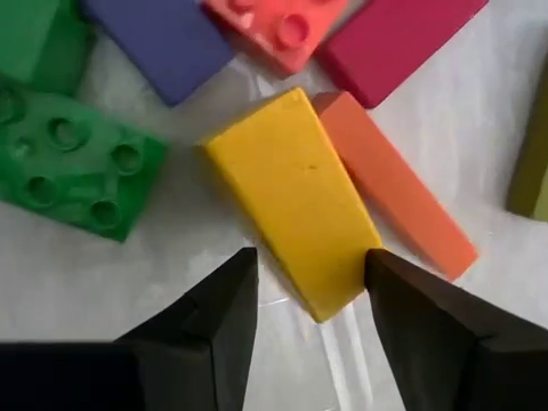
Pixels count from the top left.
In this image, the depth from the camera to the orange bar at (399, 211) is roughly 4.6in.
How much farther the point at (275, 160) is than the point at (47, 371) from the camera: 2.2in.
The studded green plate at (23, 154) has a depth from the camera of 3.5in.
